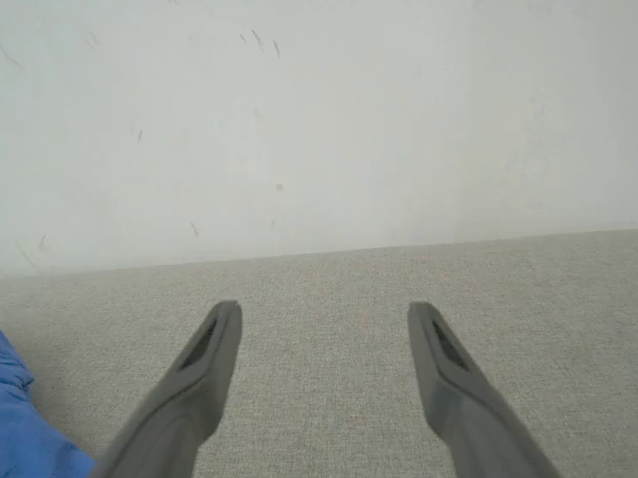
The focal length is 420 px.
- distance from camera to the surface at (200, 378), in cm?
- 8.2 centimetres
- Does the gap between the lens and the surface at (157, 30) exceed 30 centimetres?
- Yep
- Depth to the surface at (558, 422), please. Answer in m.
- 0.223 metres
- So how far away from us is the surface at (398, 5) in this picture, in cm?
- 41.4 centimetres
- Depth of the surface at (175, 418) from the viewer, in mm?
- 74 millimetres
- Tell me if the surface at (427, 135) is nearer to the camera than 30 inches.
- Yep
